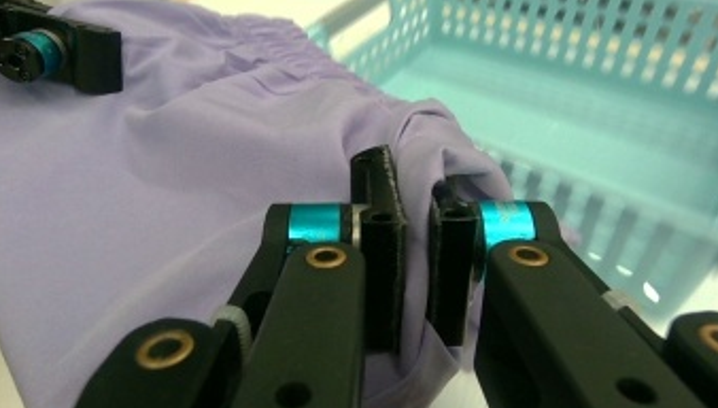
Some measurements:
Comparing the spot at pixel (515, 353) and the spot at pixel (128, 130), the smaller distance from the camera belongs to the spot at pixel (515, 353).
From the spot at pixel (415, 381) to the spot at pixel (128, 130) it is 13 cm.
The real-world distance between the spot at pixel (515, 353) and the spot at pixel (234, 1) is approximately 66 cm.
Relative to the camera, the spot at pixel (415, 381) sits at a depth of 9 cm.
Checking the spot at pixel (404, 141) against the spot at pixel (508, 353), the one with less depth is the spot at pixel (508, 353).
In the real scene, the spot at pixel (508, 353) and the spot at pixel (404, 141) are separated by 5 cm, point to point.
